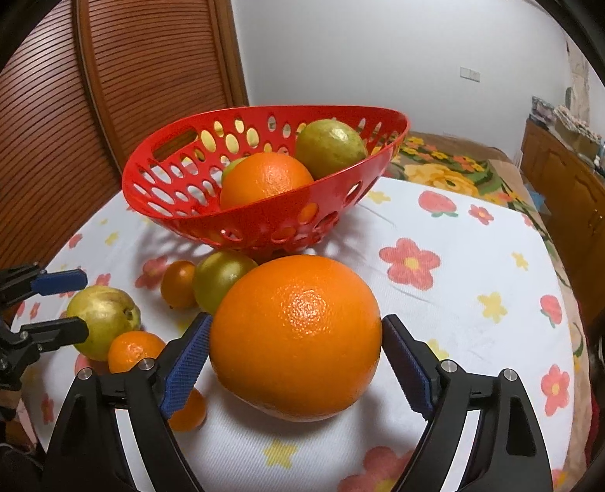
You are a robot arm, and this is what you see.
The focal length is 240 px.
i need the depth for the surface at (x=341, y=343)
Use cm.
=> It's roughly 8.2 centimetres from the lens.
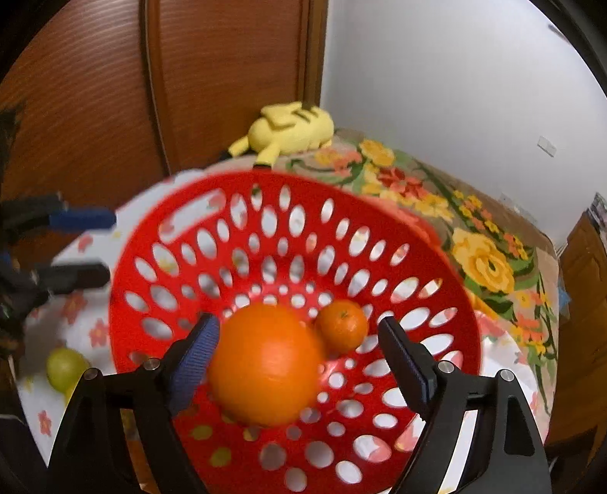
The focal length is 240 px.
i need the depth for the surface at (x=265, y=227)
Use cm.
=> It's roughly 22.9 centimetres from the lens.
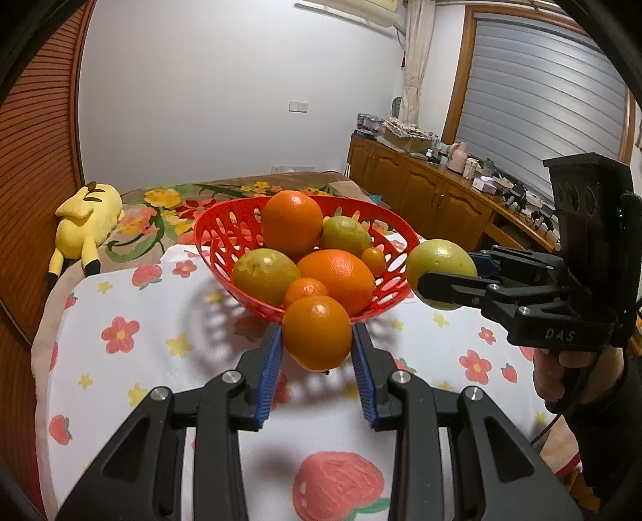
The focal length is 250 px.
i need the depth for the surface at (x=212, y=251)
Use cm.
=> It's roughly 23.4 centimetres from the lens.
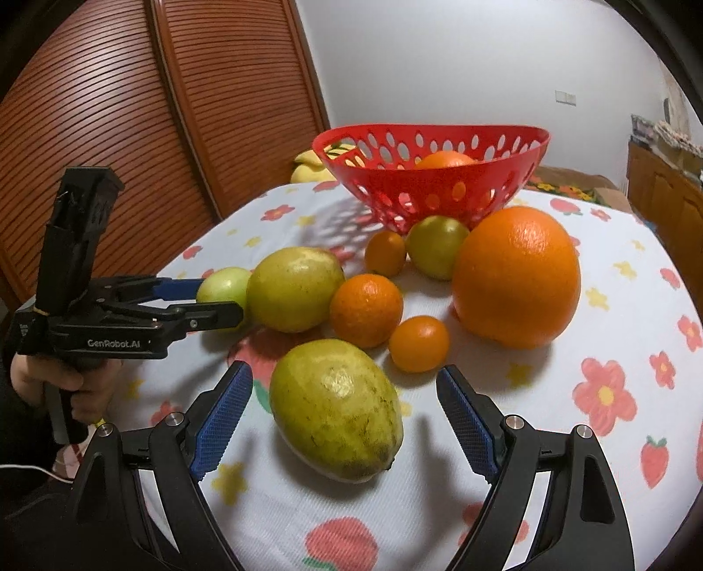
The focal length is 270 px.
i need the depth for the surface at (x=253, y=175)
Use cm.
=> It's roughly 88.5 centimetres from the lens.
